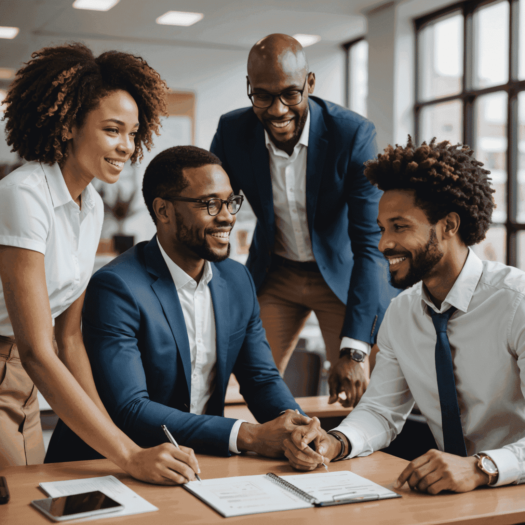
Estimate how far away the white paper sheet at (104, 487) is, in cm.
135.0
